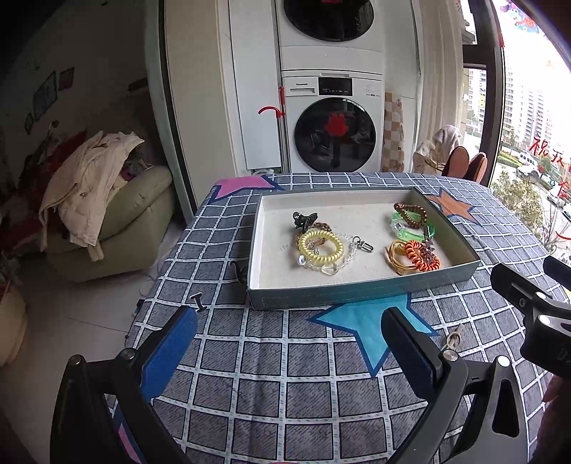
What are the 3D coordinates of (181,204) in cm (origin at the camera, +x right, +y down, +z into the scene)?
(-60.5, -22.5, 113.5)

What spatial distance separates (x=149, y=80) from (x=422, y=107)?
1458mm

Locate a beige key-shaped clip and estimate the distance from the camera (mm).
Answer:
(453, 335), 167 mm

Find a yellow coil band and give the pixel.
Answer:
(320, 246)

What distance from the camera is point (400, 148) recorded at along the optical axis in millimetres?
1228

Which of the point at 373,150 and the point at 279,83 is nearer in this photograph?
the point at 279,83

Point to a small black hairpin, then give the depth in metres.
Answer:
(197,301), 0.242 metres

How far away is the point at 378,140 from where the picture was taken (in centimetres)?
116.7

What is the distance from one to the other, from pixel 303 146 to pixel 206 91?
25.21 inches

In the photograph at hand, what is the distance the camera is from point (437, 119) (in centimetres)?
87.0

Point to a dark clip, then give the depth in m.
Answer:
(239, 271), 0.273 m

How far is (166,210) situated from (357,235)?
3.351 ft

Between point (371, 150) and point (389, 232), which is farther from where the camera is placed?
point (371, 150)

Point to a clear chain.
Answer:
(352, 250)

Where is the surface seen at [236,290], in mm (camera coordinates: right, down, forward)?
(-60, 54, 248)

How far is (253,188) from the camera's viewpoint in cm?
46.8

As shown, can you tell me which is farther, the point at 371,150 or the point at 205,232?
the point at 371,150

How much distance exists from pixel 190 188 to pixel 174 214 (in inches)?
11.15

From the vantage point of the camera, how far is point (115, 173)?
76.3cm

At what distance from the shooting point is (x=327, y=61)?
2.869 feet

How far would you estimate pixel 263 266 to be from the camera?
276mm

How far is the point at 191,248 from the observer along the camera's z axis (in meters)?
0.32

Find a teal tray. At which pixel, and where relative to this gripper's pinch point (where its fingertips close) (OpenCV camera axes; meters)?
[357, 290], offset (0.068, 0.011, 0.076)
